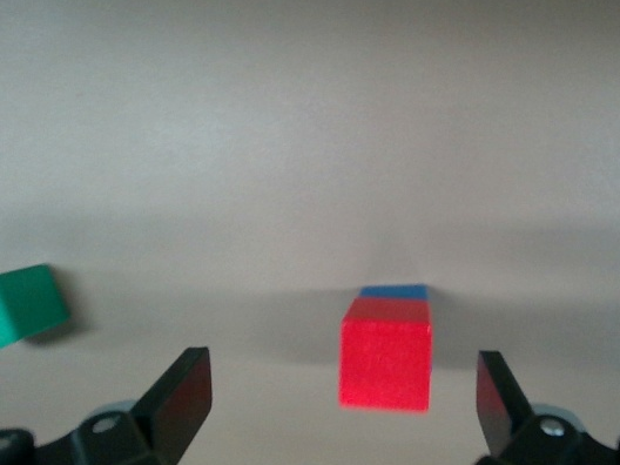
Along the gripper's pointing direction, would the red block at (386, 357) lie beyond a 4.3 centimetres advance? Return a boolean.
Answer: true
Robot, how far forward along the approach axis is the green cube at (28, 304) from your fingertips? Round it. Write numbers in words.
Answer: seventeen centimetres
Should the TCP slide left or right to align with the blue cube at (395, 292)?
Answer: right
